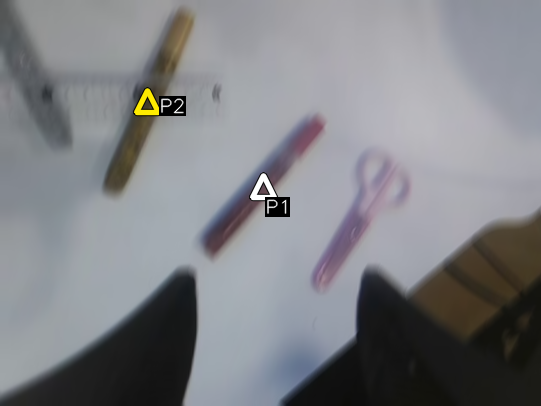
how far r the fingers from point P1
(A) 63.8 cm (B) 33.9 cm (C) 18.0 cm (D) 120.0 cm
C

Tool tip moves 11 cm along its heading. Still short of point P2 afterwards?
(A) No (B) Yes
B

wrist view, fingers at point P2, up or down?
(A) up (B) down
A

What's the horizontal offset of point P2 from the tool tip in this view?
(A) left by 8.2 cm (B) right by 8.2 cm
A

